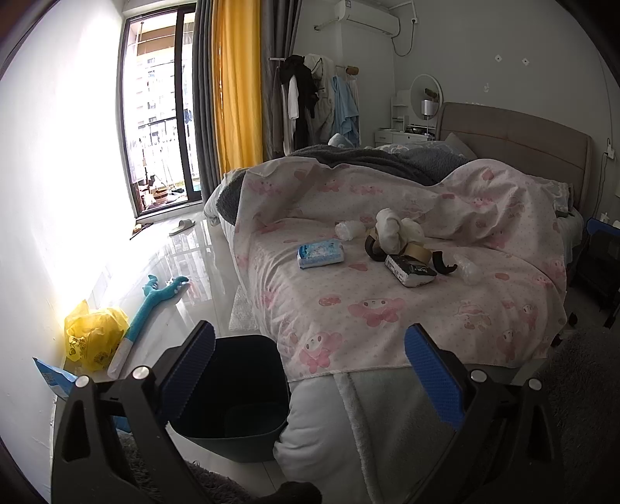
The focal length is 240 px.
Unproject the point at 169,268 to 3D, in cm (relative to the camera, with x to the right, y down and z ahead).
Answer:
(-81.7, 6.5, 123.4)

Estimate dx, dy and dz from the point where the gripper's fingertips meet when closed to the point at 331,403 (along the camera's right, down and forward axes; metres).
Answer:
(0.025, 0.123, 0.091)

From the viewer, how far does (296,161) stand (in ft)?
1.70

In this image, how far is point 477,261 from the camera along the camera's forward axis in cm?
37.2

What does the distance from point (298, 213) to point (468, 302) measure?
1.337ft

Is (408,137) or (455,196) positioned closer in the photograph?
(455,196)

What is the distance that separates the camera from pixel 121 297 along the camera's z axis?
0.99 metres

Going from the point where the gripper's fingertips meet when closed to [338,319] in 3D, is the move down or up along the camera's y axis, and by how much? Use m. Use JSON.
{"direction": "down", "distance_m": 0.040}

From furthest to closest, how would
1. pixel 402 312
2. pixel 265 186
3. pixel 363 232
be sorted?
pixel 265 186, pixel 363 232, pixel 402 312

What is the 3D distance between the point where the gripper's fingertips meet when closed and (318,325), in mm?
162

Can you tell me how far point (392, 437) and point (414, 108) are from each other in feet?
9.54

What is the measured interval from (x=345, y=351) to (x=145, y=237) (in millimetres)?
2010

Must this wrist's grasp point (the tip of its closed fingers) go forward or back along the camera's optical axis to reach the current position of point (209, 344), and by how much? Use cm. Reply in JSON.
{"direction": "back", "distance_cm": 2.8}

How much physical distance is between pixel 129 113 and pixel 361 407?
2830mm

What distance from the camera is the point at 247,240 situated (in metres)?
0.55

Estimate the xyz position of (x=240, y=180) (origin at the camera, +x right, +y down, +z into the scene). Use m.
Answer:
(-0.161, -0.179, 0.526)

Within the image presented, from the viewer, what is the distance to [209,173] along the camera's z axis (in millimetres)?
1833

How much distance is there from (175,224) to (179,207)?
293 millimetres

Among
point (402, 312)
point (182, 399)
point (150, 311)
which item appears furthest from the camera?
point (150, 311)

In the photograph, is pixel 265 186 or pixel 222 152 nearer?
pixel 265 186

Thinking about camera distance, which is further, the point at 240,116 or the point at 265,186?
the point at 240,116

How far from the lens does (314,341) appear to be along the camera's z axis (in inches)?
10.83

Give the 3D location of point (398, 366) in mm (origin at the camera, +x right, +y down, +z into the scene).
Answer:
(93, 113, 215)

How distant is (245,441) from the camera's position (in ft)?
0.91

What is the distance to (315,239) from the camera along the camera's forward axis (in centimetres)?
46.1

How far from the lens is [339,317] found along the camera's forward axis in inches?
11.08

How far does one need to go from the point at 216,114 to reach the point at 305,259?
1.88 metres
